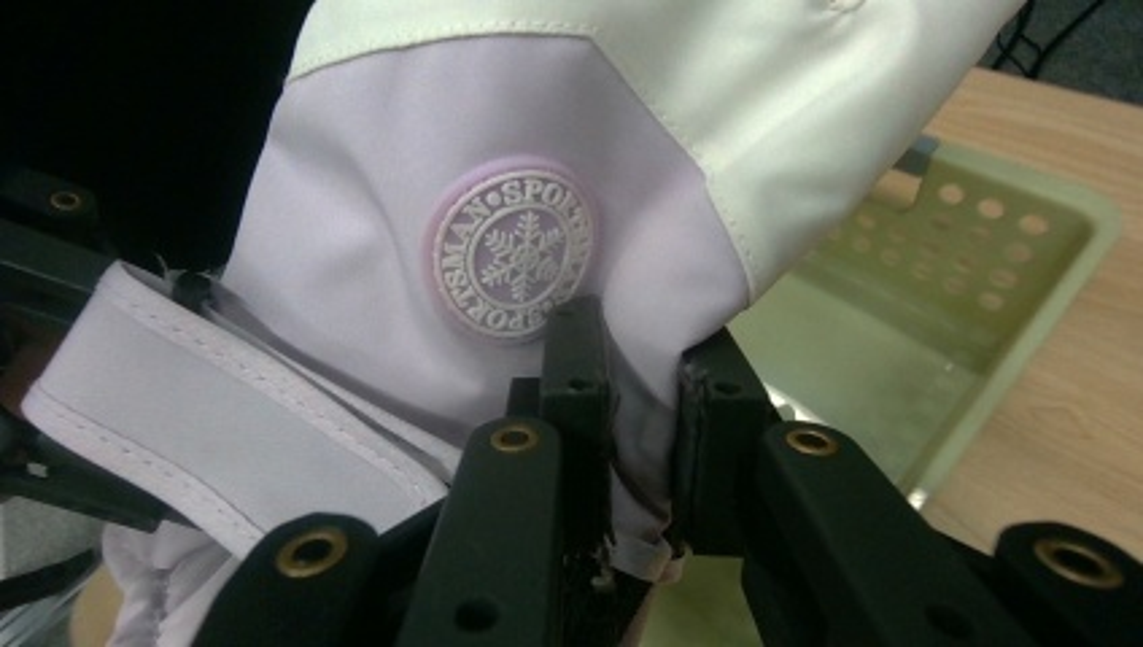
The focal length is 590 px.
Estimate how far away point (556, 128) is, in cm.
8.9
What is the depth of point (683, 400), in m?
0.091
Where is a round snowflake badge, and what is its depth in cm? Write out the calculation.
Position in the image: (513, 238)
Opposite edges: (512, 171), (512, 338)
Size in the image = 338 - 171 = 167 px
True size ≈ 2.8 cm
Depth = focal length * true size / size in the image = 590 * 2.8 / 167 = 9.9 cm
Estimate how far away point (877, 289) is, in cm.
28.8
